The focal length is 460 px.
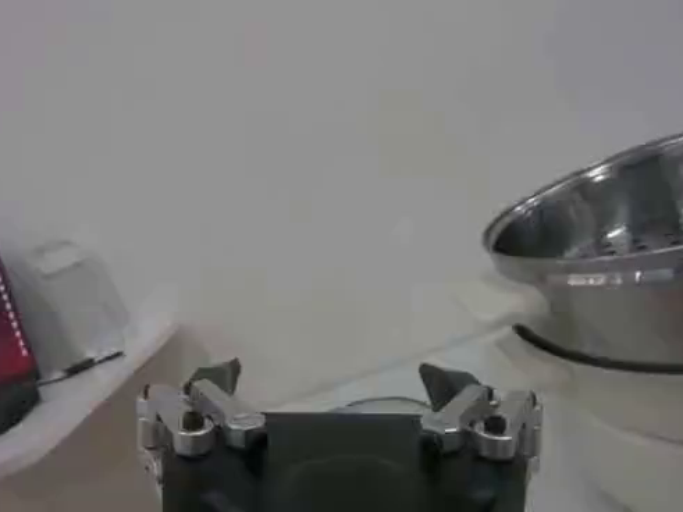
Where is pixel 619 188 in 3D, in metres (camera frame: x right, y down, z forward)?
(0.274, -0.067, 0.472)

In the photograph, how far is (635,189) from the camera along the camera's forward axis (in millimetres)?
467

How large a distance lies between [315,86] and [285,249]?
252 mm

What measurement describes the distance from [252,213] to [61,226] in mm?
349

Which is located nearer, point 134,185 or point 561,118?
point 561,118

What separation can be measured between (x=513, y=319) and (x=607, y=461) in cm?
13.9

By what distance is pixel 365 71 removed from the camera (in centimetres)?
66.0

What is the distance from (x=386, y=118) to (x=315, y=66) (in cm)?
12.9

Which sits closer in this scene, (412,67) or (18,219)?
(412,67)

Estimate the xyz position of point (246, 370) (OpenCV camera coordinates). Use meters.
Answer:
(-0.168, 0.202, 0.798)

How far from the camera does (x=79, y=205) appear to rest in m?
0.755

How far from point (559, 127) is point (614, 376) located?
45.5cm

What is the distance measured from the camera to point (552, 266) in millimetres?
291

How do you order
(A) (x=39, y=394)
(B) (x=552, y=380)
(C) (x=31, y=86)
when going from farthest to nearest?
1. (C) (x=31, y=86)
2. (A) (x=39, y=394)
3. (B) (x=552, y=380)

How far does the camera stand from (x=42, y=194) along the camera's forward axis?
75.7cm

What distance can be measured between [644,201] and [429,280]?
31.9cm

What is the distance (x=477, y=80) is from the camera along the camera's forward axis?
646mm

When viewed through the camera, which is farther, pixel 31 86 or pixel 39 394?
pixel 31 86

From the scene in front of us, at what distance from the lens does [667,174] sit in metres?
0.456

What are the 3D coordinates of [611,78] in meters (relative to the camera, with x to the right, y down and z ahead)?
(0.352, -0.232, 0.624)

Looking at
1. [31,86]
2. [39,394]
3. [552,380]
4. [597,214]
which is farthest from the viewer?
[31,86]

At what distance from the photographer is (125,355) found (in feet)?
2.270

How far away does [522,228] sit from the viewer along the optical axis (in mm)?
460
